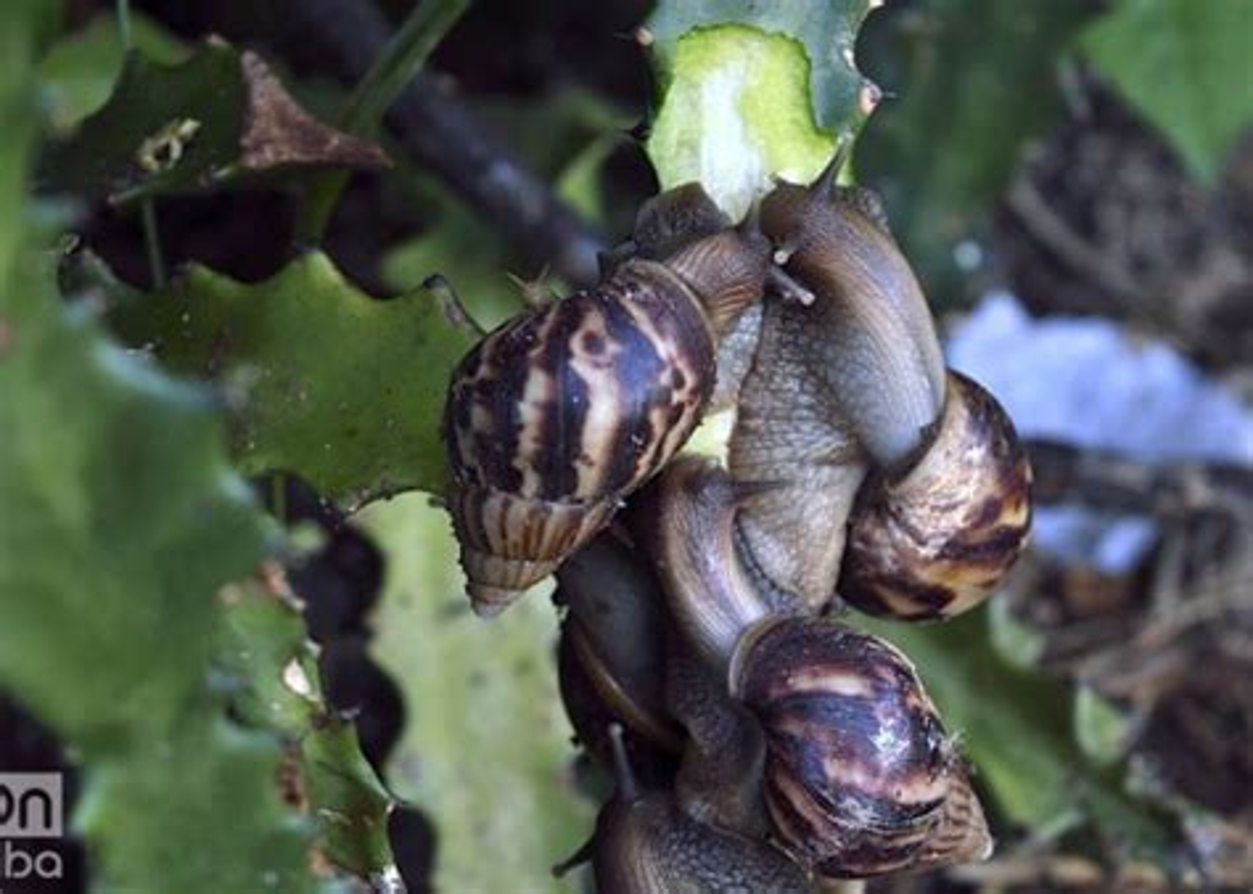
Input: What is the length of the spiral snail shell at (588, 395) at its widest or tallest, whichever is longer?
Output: Roughly 7.0 cm.
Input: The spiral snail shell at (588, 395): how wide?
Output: About 3.5 cm.
